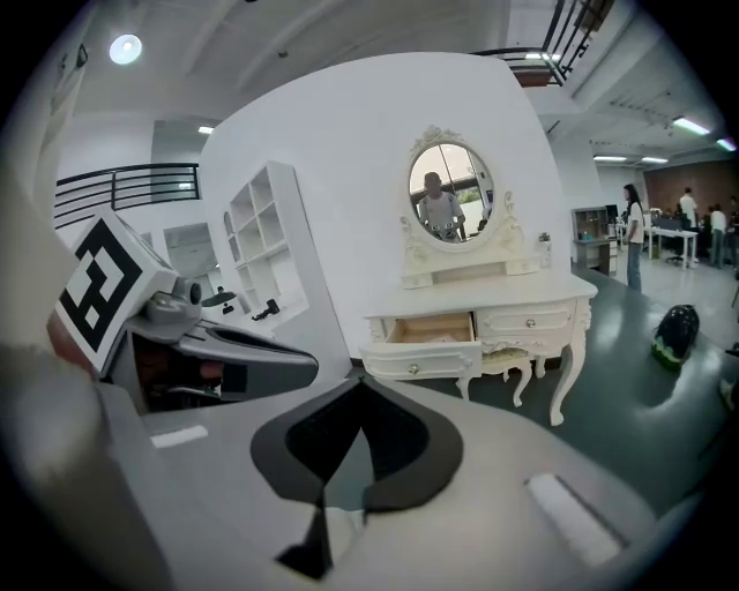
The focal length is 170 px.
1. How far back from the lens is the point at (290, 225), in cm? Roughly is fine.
Around 116 cm.
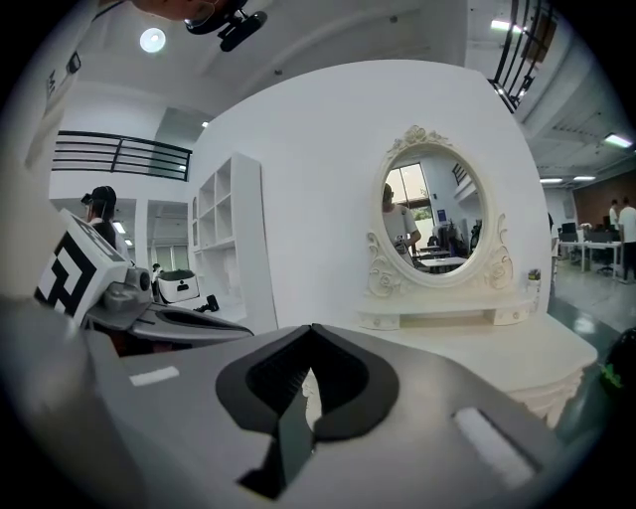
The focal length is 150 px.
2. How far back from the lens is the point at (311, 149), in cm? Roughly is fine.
Around 83 cm.
